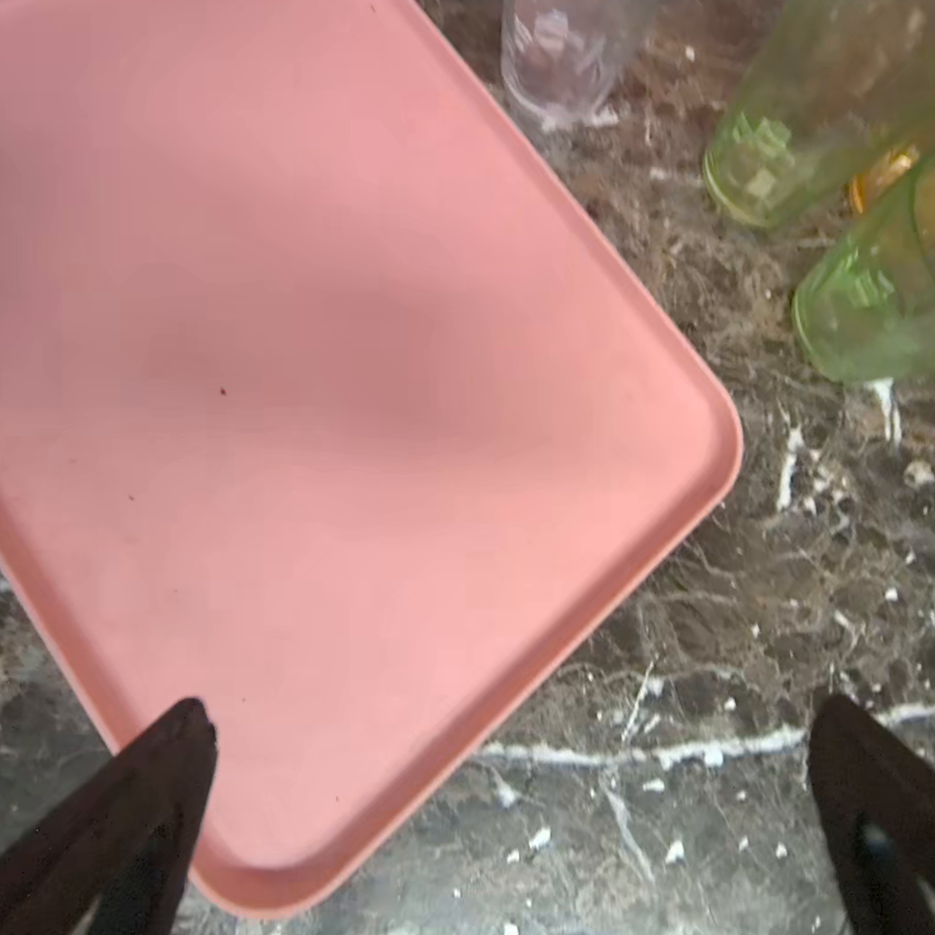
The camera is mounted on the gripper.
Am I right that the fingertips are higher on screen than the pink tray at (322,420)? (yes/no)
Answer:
No
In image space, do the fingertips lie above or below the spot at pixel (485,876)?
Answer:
Above
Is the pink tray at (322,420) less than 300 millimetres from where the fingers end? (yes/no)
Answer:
Yes
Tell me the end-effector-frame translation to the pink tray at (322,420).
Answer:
Left by 77 millimetres, down by 45 millimetres and forward by 168 millimetres
